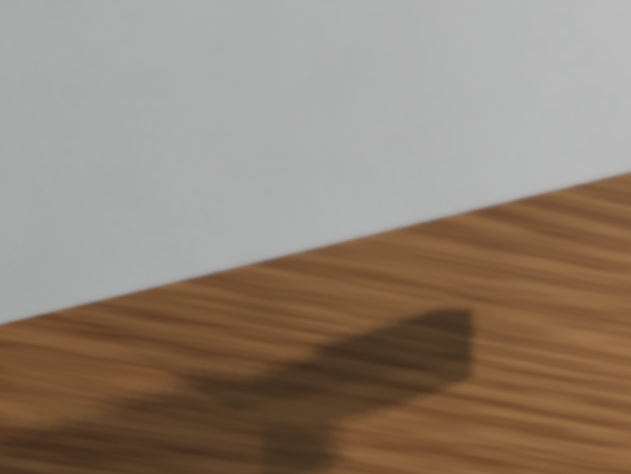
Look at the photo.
> Compare the depth of the spot at pixel (x=293, y=345) and the spot at pixel (x=486, y=24). Which is farther? Answer in a sentence.
The spot at pixel (x=293, y=345) is deeper.
> Which is nearest the camera out of the spot at pixel (x=593, y=195) and the block seen at (x=278, y=79)? Answer in a sentence.
The closer one is the block seen at (x=278, y=79).
> Looking at this photo, what's the depth of the spot at pixel (x=238, y=347) (centimeters)? Tell me briefly.
Maybe 13.9 cm.
> From where this photo was taken, how far away is the spot at pixel (x=615, y=305) (centimeters)? Tell me briefly.
13.2 cm, roughly.
> Checking: how far is the spot at pixel (x=365, y=342) from my camera right now (centimeters)? Answer in a sentence.
It's roughly 13.7 cm from the lens.
> Using depth, how far is the block seen at (x=278, y=79) from the spot at pixel (x=615, y=305) (centimeters)? Answer in a sentence.
They're about 8.4 cm apart.
> I need the actual distance from the spot at pixel (x=486, y=24) to the spot at pixel (x=293, y=345), not the on-screen one. Report lengths in centimeters. Tell me briefly.
roughly 7.6 cm
